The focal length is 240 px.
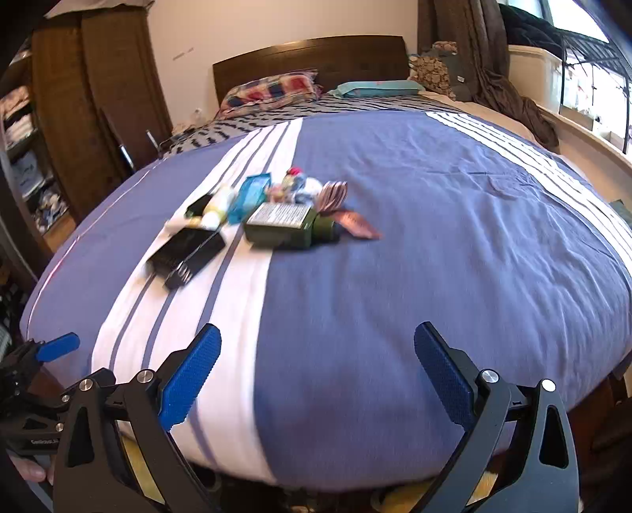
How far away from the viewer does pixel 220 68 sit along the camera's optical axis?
134.7 cm

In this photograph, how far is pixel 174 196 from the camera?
0.42m

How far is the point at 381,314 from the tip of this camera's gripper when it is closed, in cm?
4.9

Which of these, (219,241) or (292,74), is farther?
(292,74)

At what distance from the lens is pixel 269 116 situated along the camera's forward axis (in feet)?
3.58

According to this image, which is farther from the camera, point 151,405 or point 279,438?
point 279,438

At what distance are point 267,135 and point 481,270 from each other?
676 millimetres

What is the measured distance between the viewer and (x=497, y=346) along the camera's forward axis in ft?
0.39

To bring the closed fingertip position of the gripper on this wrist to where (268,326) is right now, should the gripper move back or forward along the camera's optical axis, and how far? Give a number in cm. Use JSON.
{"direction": "forward", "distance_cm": 3.2}

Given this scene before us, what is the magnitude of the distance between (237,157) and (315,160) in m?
0.24

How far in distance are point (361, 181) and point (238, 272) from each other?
0.642 feet

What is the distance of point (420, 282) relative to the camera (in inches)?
6.45

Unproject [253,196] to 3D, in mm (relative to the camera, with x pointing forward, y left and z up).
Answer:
(287, 76, 78)

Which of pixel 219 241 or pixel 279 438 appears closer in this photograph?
pixel 279 438

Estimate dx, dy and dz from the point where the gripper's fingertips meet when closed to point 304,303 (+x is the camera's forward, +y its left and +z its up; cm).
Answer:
(4.1, 0.9, 0.5)

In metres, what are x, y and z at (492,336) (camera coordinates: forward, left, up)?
(0.124, -0.117, -0.051)

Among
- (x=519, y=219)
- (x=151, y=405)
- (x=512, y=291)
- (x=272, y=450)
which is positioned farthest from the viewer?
(x=519, y=219)

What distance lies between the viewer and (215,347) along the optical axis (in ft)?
0.34

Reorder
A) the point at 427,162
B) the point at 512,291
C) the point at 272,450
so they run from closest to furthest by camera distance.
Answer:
the point at 272,450, the point at 512,291, the point at 427,162

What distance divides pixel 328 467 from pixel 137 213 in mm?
541

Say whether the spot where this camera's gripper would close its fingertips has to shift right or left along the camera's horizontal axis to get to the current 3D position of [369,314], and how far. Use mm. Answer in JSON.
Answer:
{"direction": "right", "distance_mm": 35}

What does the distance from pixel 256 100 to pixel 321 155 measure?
122.1 cm

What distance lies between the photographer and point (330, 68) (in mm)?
1361

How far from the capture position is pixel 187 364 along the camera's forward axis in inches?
3.00

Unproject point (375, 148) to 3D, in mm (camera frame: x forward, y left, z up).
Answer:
(413, -112, 208)

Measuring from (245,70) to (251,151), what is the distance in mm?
1464

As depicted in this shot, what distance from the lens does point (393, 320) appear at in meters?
0.15
